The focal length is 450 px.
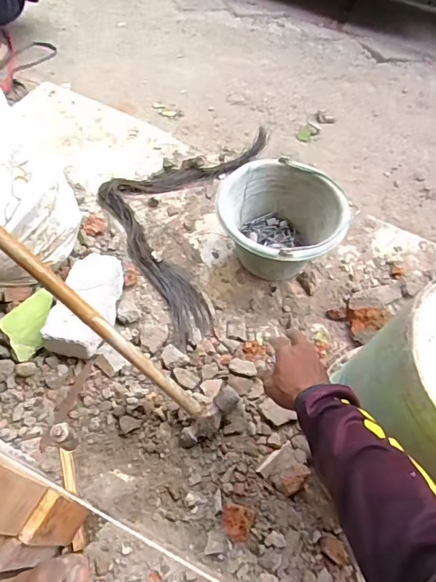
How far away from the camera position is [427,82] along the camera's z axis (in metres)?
1.775

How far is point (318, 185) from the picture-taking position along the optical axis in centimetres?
94.0

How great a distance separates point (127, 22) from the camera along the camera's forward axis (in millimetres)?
1861

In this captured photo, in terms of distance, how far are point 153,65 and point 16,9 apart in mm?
488

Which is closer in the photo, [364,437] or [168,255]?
[364,437]

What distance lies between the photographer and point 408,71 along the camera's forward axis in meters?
1.831

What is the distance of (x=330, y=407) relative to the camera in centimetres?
50.2

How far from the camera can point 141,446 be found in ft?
2.561

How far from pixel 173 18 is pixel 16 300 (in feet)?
5.118

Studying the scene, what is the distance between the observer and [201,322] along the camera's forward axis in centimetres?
91.5

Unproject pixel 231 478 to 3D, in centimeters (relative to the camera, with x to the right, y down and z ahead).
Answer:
(2.4, 32.0, 76.4)

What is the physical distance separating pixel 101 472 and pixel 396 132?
4.814ft

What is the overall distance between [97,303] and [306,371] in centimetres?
45.0

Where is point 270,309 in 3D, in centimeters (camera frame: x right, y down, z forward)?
(11.3, 4.0, 95.3)

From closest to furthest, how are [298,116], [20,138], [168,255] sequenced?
[20,138] → [168,255] → [298,116]

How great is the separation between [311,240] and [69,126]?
0.717m

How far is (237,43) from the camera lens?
1799 mm

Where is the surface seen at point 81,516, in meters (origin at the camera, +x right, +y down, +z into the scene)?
(-0.222, 0.366, 0.726)

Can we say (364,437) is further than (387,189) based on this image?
No

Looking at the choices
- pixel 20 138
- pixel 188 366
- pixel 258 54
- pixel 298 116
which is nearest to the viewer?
pixel 20 138

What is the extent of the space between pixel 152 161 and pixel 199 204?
0.660 ft

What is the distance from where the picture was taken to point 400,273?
3.371 ft

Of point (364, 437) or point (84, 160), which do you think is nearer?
point (364, 437)
